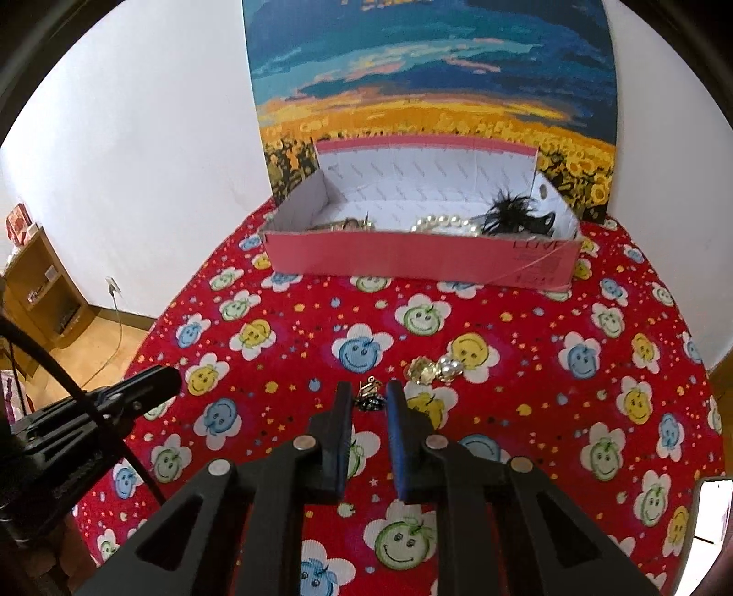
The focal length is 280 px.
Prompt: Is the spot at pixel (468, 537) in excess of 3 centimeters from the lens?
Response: Yes

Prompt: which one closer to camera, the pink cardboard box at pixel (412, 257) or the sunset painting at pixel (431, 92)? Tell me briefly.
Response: Pretty sure it's the pink cardboard box.

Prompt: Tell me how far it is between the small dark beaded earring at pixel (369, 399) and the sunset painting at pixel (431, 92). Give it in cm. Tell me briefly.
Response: Best guess: 33.3 centimeters.

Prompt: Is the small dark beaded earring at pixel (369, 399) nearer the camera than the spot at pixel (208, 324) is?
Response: Yes

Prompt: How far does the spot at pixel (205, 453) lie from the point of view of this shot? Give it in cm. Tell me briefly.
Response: 14.6 centimeters.

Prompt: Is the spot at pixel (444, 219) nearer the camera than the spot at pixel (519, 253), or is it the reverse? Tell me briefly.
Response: The spot at pixel (519, 253) is the nearer one.

